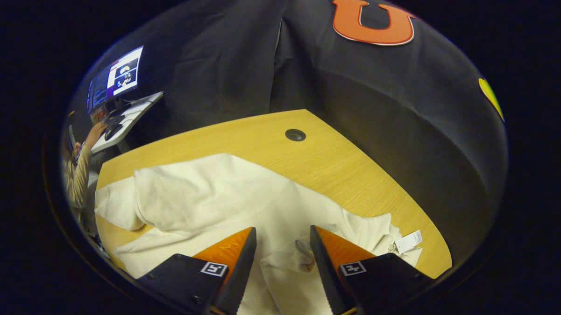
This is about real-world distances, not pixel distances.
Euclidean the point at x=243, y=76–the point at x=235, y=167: 21.8 inches
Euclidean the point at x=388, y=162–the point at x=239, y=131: 16.2 inches
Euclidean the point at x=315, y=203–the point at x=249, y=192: 4.3 inches
